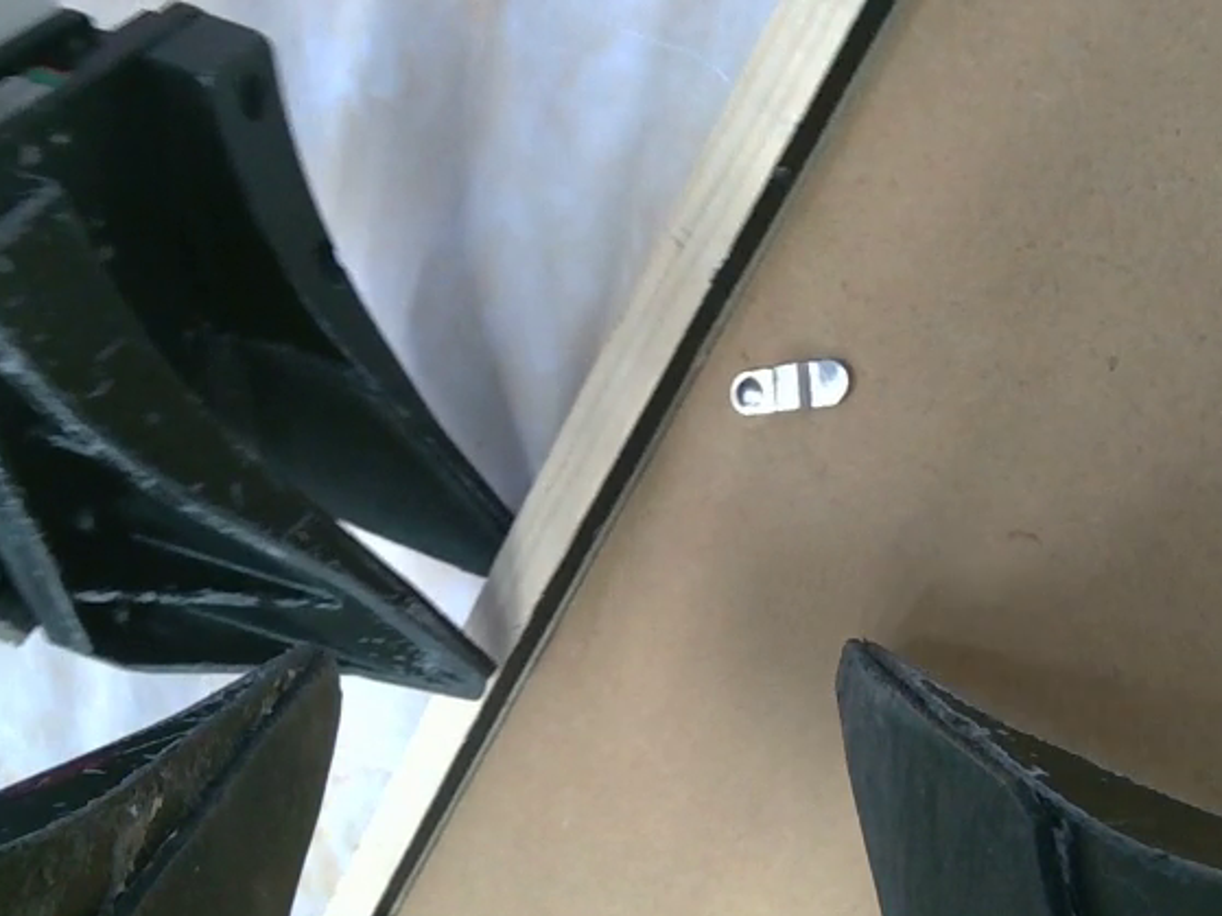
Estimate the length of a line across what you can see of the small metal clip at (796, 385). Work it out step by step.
Actual size ~ 2.2 cm
Edge pixels: (730, 393), (849, 380)
Apparent size = sqrt((849 - 730)**2 + (393 - 380)**2) = 120 px
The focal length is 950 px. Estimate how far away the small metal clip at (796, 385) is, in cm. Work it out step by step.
Distance = focal length * actual size / apparent size = 950 * 2.2 / 120 = 17.4 cm
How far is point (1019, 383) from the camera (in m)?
0.141
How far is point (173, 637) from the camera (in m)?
0.192
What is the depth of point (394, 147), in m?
0.242
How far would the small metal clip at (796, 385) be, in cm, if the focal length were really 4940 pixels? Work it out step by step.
Distance = focal length * actual size / apparent size = 4940 * 2.2 / 120 = 90.6 cm
